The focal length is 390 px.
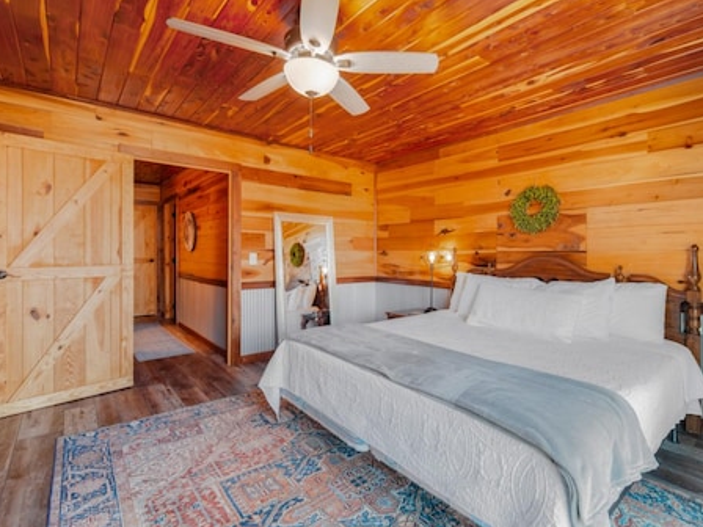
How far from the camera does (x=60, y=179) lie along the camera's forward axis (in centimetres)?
344

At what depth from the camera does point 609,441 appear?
1463mm

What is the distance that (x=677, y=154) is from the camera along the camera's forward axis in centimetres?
283

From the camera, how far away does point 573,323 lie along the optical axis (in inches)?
110

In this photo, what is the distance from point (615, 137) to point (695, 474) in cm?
252

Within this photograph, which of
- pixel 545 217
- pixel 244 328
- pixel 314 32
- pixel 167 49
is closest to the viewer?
pixel 314 32

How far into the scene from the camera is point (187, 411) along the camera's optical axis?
3.26 metres

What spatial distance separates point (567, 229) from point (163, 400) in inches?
154

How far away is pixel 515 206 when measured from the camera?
379 centimetres

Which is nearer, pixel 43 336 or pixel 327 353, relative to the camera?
pixel 327 353

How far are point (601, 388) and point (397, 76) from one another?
7.77 ft

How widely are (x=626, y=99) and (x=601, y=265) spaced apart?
141 centimetres

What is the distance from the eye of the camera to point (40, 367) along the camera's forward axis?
3387 mm

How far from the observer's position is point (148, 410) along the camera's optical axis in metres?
3.32

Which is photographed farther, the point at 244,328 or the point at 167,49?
the point at 244,328

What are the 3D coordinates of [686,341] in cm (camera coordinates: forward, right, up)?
(276, 248, -57)

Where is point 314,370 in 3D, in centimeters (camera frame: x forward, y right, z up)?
(262, -23, -70)

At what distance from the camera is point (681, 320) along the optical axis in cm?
281

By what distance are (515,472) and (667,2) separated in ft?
8.10

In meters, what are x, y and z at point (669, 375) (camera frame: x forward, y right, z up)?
(2.19, 1.86, -0.65)

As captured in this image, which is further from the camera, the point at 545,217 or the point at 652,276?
the point at 545,217

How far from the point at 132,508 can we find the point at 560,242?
3.69m

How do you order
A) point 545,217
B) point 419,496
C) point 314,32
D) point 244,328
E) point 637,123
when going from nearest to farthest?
point 314,32, point 419,496, point 637,123, point 545,217, point 244,328
